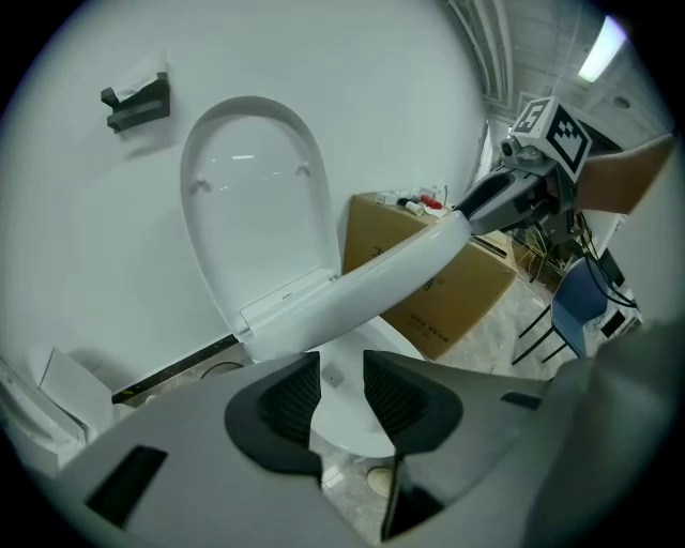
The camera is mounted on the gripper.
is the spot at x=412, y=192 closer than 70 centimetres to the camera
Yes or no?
No.
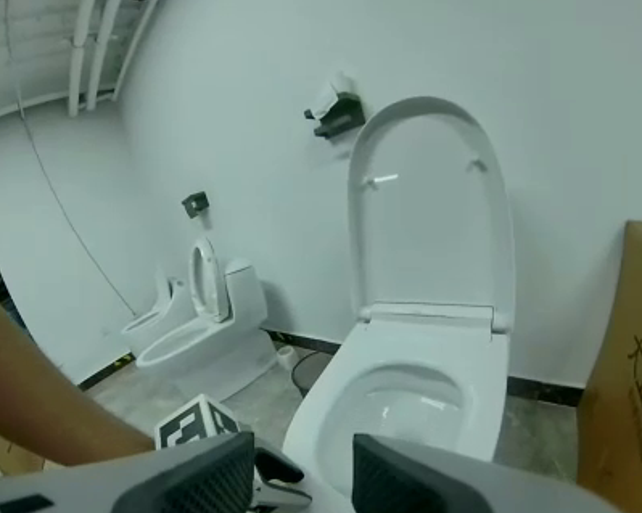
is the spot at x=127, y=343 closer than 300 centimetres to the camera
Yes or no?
Yes.
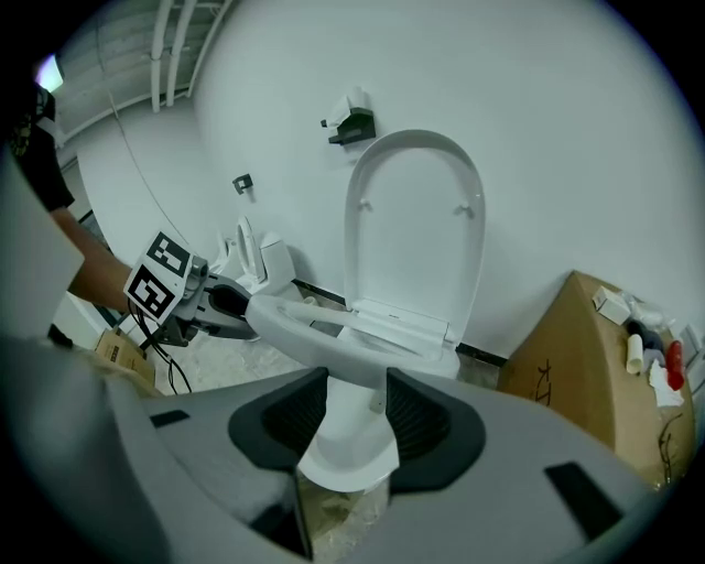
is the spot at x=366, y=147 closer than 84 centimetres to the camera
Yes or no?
Yes.
